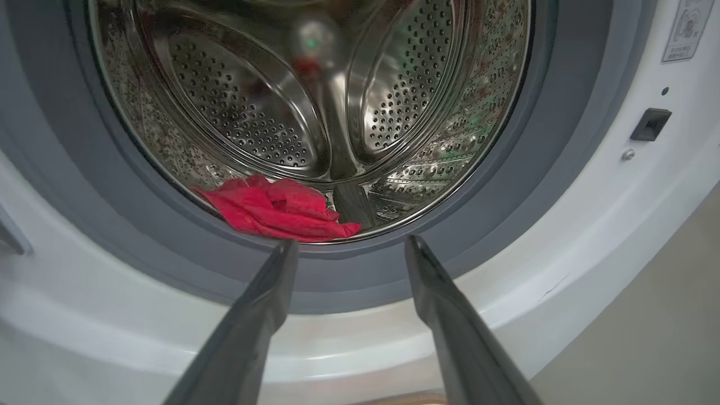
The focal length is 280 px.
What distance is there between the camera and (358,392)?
289 millimetres

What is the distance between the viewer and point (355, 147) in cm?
50.5

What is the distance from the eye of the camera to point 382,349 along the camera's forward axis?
10.43 inches

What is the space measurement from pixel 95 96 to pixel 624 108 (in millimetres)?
300

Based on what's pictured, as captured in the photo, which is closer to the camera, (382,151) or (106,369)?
(106,369)

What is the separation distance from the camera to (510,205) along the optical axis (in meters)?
0.20

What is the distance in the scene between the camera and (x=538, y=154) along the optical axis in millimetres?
186

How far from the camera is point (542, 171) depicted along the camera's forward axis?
181 millimetres

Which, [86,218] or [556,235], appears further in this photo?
[556,235]

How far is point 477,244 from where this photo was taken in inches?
8.18

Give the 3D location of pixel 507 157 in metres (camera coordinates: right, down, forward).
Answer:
(0.117, -0.030, 0.215)

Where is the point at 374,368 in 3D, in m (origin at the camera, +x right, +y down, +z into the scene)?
(0.016, 0.166, 0.264)

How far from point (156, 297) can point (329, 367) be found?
163mm

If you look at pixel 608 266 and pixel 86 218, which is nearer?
pixel 86 218

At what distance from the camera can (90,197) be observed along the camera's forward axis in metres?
0.13

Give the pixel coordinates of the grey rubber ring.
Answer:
(349,275)

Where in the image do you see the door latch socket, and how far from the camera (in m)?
[649, 125], 0.165 m

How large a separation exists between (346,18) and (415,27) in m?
0.11

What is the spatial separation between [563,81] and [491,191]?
0.291ft
